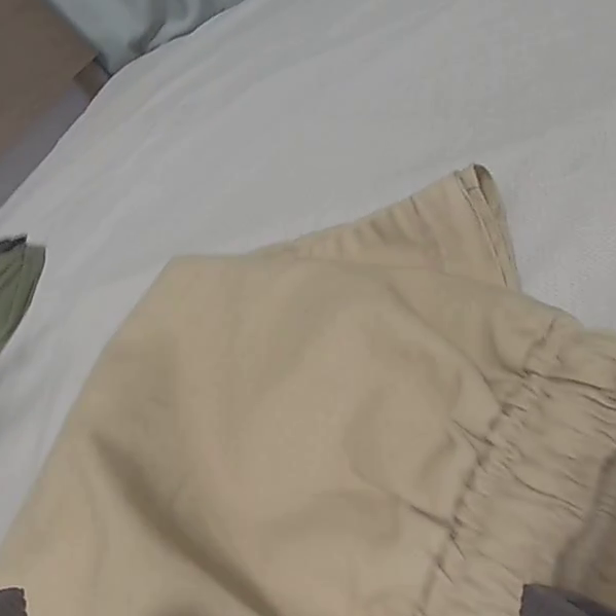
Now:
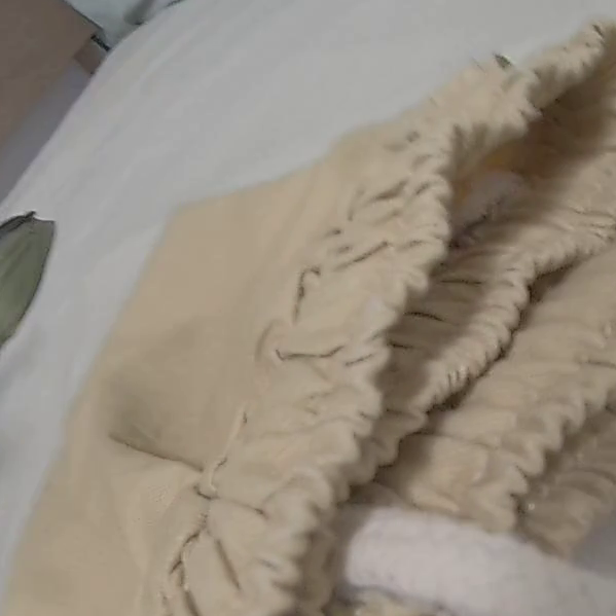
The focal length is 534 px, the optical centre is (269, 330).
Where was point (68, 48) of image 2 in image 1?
[70, 69]
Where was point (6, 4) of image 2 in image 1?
[14, 19]
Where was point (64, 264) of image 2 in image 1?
[51, 293]
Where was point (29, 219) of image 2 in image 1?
[20, 243]
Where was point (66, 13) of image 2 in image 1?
[71, 35]
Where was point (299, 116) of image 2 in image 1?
[290, 185]
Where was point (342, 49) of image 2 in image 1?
[336, 122]
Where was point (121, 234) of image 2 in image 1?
[111, 274]
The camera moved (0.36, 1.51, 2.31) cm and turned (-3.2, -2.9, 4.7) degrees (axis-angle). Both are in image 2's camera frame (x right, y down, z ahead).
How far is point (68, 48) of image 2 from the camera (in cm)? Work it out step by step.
Same point in image 1: (70, 69)
Lens distortion: too large to triangulate
Depth by eye ~ 123.8 cm
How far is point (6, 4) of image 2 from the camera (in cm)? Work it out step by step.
Same point in image 1: (14, 19)
Lens distortion: too large to triangulate
Depth by eye ~ 112.1 cm
